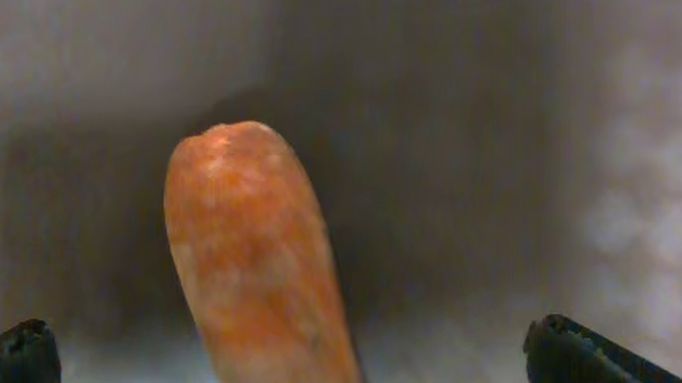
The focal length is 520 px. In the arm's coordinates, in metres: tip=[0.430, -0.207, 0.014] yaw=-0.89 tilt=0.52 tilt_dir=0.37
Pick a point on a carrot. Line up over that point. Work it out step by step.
Carrot: pixel (252, 273)
Going straight down, the gripper lands at: (284, 346)
Offset right in the image ≈ -0.006 m
Offset up in the image ≈ 0.013 m
Image right, in the arm's axes = (cos(yaw), sin(yaw)) = (cos(-0.89), sin(-0.89)) = (0.629, -0.777)
Image up, in the arm's axes = (-sin(yaw), cos(yaw)) = (0.777, 0.629)
Move = offset right × image right + offset up × image up = -0.006 × (0.629, -0.777) + 0.013 × (0.777, 0.629) = (0.006, 0.013) m
Goal = tip + move = (0.430, -0.207) + (0.006, 0.013) = (0.436, -0.194) m
Distance to move = √(0.006² + 0.013²) = 0.014 m
Lined up before the move (within 0.02 m)? 0.014 < 0.02, so yes
